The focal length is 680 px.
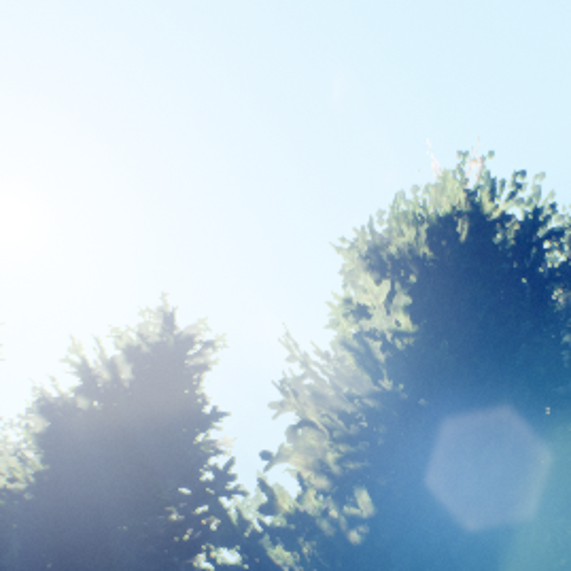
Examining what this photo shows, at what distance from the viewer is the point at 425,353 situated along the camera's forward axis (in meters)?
9.30

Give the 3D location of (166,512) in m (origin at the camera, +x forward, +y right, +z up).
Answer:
(10.48, -1.81, -3.57)

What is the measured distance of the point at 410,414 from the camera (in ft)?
29.8

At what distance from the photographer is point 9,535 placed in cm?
935

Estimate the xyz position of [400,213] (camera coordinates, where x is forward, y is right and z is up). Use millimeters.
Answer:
(13846, 2367, 1362)

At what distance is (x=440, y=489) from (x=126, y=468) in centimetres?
477

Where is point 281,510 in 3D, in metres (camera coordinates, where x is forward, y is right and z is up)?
(8.73, -0.04, -2.99)

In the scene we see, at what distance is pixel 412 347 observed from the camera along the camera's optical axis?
9432 millimetres

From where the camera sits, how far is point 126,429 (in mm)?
10622

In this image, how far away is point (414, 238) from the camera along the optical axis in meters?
12.4

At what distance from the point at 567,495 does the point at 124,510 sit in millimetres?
12769

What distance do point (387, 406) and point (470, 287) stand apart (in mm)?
2792

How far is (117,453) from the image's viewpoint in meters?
10.2

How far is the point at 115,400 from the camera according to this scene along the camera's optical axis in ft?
34.9

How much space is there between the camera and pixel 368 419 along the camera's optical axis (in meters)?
9.22
